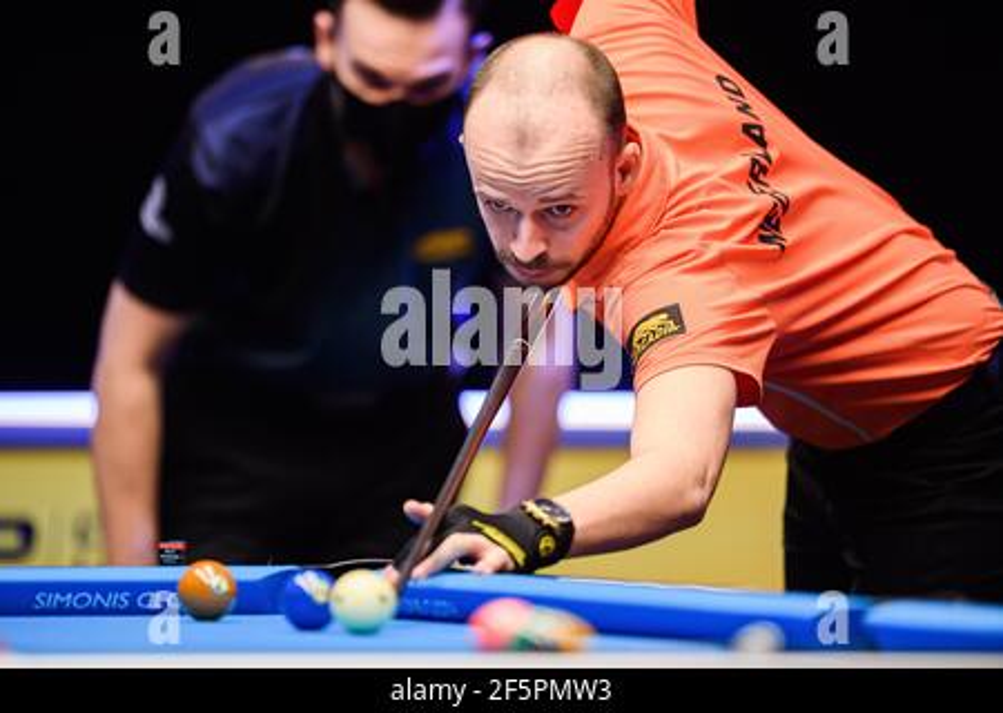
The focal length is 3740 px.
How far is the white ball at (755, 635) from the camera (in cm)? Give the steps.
Endpoints: (731, 643), (785, 643)
True size: about 6.6 cm
Size in pixels = 785 - 731 = 54 px
Depth = focal length * true size / size in pixels = 3740 * 6.6 / 54 = 457.1 cm
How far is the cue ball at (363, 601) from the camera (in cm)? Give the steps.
Endpoints: (329, 601), (397, 601)
True size: about 8.8 cm
Size in pixels = 397 - 329 = 68 px
Depth = focal length * true size / size in pixels = 3740 * 8.8 / 68 = 484.0 cm
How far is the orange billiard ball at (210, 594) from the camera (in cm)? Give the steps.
Endpoints: (206, 560), (206, 620)
True size: about 8.5 cm
Size in pixels = 620 - 560 = 60 px
Depth = focal length * true size / size in pixels = 3740 * 8.5 / 60 = 529.8 cm
